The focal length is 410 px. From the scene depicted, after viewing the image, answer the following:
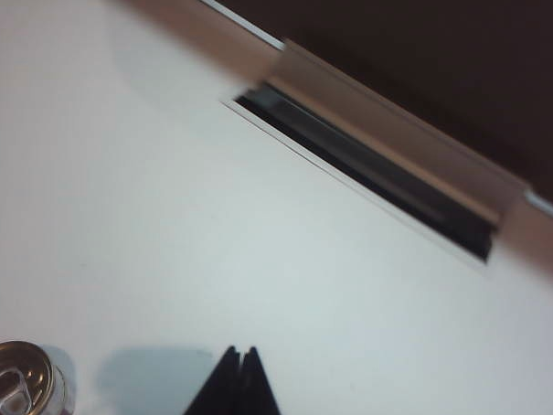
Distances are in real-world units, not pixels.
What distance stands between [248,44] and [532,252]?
1.526 ft

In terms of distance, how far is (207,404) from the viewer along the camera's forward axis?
0.080m

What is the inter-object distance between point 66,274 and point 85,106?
212 mm

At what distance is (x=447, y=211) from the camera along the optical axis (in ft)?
1.616

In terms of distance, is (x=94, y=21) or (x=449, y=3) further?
(x=94, y=21)

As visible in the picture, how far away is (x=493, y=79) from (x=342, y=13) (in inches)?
7.49

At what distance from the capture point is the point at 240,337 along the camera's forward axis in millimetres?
365

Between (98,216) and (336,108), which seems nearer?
(98,216)

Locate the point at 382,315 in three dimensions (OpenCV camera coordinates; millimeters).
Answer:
(102, 104, 400)

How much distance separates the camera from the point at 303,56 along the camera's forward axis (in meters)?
0.547

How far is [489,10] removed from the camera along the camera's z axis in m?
0.402

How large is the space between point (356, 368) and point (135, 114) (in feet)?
1.198

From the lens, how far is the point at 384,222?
46.6 cm

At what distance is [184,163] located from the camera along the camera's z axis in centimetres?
46.3

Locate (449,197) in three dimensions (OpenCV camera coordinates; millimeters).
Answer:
(211, -12, 506)

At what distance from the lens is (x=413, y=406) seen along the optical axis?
1.171ft

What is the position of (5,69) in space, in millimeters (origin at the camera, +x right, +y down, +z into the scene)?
(-318, -162, 492)

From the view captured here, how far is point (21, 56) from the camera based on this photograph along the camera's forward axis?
0.509 meters

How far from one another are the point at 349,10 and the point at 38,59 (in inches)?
15.01

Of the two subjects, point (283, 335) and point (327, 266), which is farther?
point (327, 266)

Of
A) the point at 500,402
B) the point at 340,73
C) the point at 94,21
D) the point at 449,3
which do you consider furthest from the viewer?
the point at 94,21

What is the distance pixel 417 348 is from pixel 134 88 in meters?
0.432

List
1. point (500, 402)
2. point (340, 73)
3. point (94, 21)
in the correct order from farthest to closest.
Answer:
point (94, 21)
point (340, 73)
point (500, 402)
